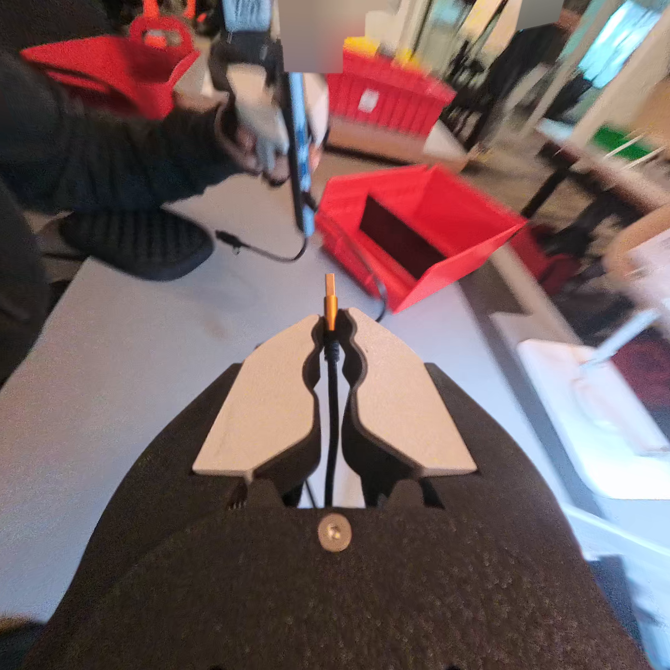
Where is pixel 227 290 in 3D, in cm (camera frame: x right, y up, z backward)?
(-14.6, 6.0, -38.0)

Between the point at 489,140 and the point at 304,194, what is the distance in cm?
417.9

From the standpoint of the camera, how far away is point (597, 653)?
3.8 centimetres

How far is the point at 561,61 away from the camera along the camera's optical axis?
13.160 ft

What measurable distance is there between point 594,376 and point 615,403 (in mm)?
46

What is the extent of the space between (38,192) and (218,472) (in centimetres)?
47.1

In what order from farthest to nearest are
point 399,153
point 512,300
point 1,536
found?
point 399,153 > point 512,300 > point 1,536

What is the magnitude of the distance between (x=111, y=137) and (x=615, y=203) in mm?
2024

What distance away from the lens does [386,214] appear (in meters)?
0.464

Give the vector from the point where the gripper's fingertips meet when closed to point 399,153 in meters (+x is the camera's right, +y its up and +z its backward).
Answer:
(0.173, 0.476, -0.607)

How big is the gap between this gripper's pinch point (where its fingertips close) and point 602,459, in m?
0.432

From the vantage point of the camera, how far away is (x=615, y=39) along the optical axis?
365.4 centimetres

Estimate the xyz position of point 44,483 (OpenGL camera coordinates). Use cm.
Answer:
(-22.6, -11.6, -21.9)

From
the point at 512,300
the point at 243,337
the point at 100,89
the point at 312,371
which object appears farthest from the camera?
the point at 100,89

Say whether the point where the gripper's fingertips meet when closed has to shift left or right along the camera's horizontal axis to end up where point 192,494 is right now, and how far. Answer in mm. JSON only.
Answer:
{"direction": "left", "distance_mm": 29}

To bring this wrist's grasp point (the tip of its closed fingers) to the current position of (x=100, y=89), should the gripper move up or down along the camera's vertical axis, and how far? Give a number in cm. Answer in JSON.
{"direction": "up", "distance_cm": 49.8}

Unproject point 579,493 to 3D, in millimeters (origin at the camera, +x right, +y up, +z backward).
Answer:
(281, -183, -323)

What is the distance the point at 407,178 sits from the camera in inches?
20.70

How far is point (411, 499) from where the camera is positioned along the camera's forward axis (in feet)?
0.188

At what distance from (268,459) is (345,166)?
79.1 cm

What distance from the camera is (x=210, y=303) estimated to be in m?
0.362

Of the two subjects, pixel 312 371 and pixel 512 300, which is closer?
pixel 312 371

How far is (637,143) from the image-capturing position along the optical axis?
1.512 metres

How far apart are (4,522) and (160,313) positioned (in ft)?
0.689

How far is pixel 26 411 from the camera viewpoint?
0.244 metres

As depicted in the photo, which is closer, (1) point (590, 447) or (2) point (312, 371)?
(2) point (312, 371)

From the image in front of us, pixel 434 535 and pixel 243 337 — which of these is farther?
pixel 243 337
